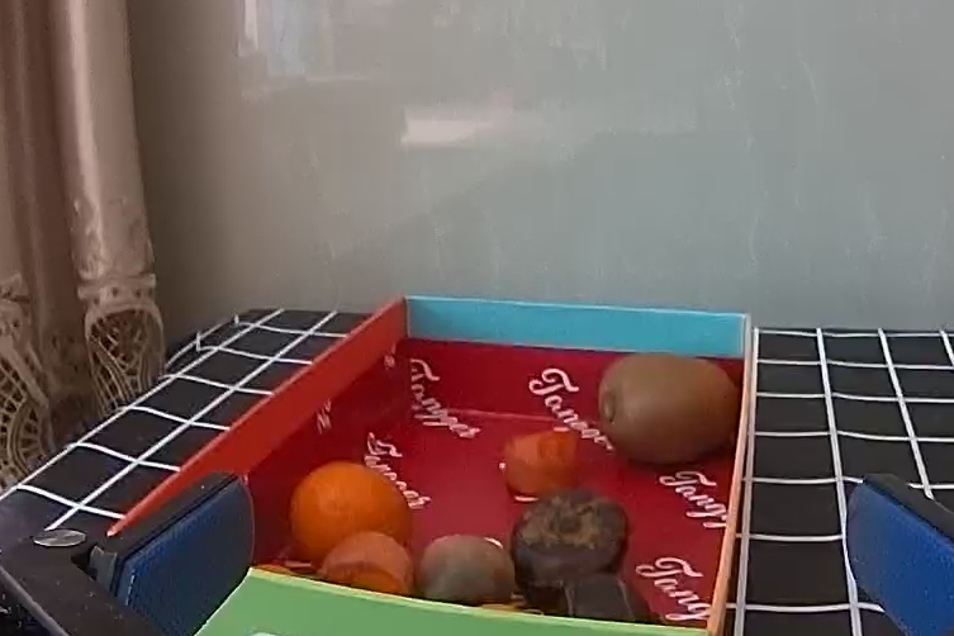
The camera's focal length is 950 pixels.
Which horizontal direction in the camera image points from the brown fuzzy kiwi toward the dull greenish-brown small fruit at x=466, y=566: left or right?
left

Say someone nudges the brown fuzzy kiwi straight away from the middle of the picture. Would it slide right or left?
right

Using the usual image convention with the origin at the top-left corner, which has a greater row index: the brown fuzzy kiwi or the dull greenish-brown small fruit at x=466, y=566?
the dull greenish-brown small fruit

